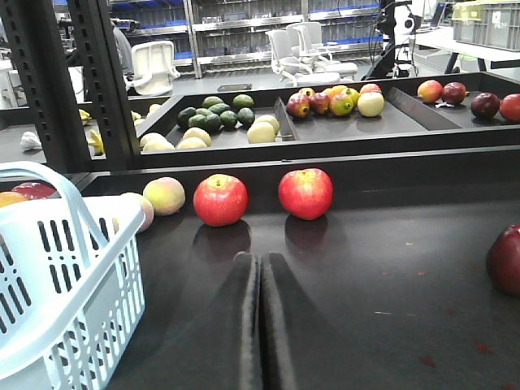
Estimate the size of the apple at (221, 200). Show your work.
Physical span ≈ 9.8 cm
Edge pixels: (193, 200), (248, 200)
Span in pixels = 248 - 193 = 55 px
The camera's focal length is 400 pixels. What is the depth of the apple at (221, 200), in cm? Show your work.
Depth = focal length × physical span / span in pixels = 400 × 9.8 / 55 = 71.3 cm
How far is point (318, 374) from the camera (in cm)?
6.2
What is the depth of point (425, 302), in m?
0.506
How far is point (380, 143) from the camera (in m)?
0.905
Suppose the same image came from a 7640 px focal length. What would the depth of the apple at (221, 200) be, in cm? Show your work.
Depth = focal length × physical span / span in pixels = 7640 × 9.8 / 55 = 1361.3 cm
